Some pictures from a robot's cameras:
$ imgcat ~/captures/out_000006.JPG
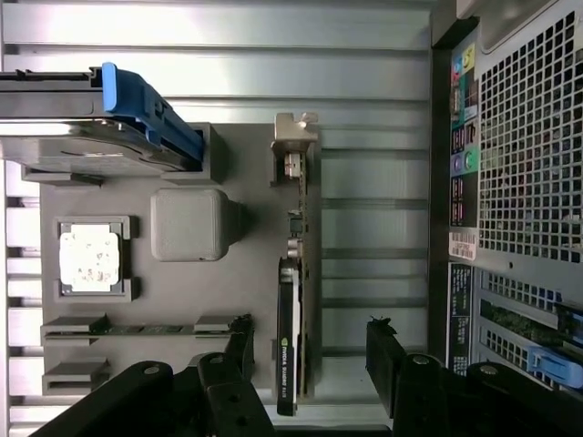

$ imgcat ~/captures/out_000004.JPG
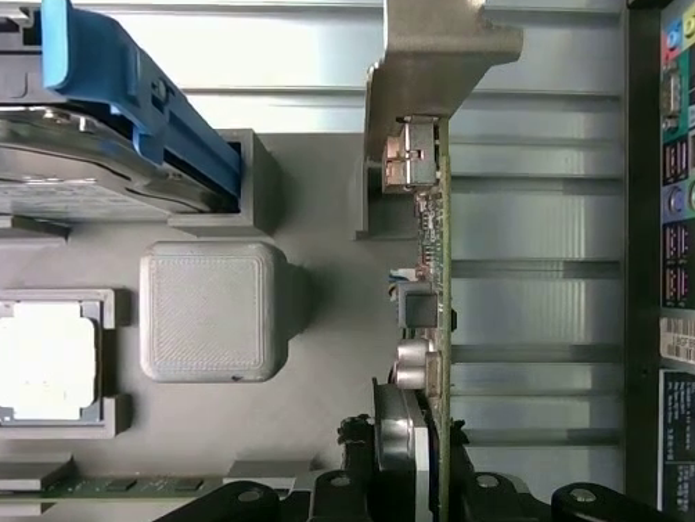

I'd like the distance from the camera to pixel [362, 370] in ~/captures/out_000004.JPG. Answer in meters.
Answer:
0.249
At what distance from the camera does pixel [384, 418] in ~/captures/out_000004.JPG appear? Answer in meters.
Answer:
0.127
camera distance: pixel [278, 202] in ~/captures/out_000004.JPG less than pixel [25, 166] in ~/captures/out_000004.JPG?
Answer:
No
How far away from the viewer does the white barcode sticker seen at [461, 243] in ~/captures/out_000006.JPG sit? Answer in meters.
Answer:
0.253
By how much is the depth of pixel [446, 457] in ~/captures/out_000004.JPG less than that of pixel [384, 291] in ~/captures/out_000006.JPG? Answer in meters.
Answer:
0.173
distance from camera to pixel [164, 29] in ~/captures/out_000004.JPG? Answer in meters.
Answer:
0.263
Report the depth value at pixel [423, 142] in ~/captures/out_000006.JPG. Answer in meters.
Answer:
0.283
